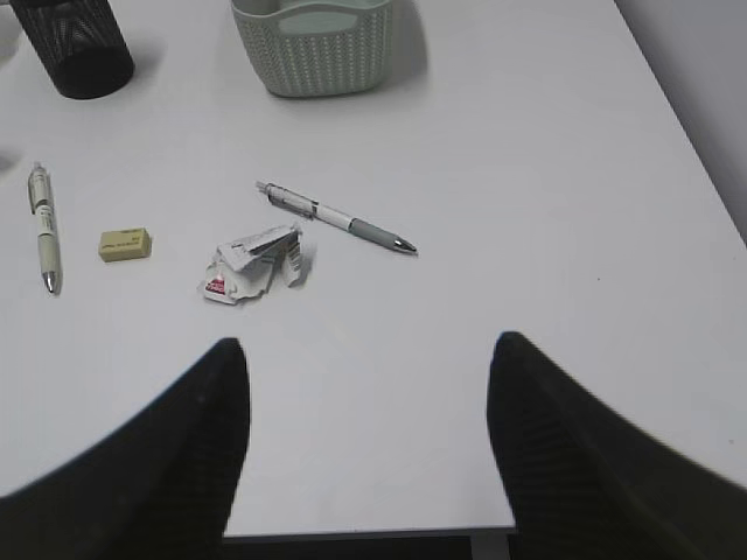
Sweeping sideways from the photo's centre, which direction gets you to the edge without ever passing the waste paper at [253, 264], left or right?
right

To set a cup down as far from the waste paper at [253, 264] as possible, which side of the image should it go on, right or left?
right

